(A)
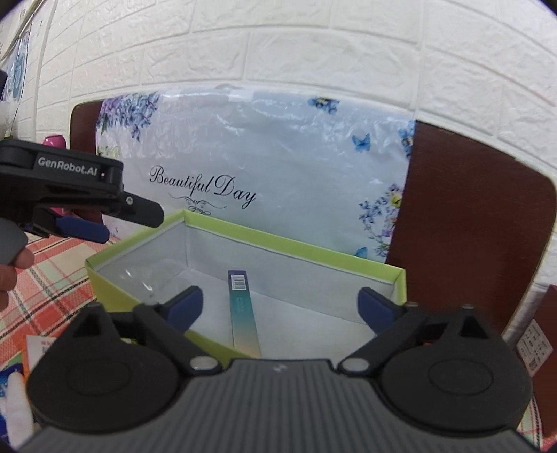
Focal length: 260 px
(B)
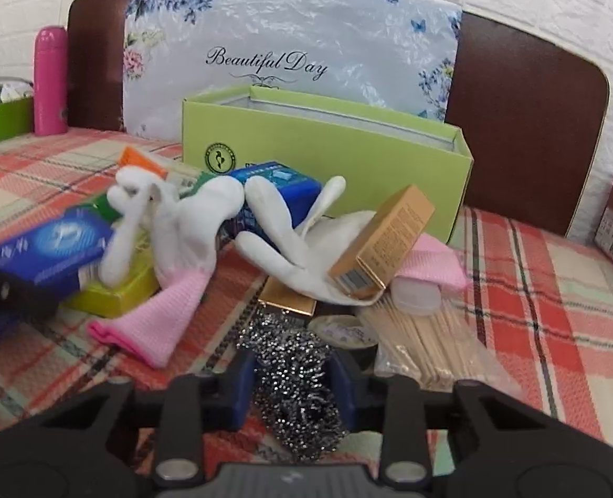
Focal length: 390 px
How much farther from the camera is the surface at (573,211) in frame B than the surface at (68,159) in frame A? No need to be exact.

13 inches

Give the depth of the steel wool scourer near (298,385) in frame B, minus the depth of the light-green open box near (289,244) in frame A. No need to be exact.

-6 inches

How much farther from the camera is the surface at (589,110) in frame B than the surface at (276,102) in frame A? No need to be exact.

5 inches

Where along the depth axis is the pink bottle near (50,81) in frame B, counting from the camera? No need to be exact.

20 inches

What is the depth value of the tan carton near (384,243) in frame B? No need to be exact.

9 inches

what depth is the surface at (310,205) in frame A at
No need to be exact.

11 inches

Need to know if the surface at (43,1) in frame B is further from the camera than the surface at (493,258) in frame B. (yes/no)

yes

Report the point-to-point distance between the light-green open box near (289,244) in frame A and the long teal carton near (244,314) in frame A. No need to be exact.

3 inches

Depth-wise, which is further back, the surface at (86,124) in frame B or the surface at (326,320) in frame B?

the surface at (86,124) in frame B

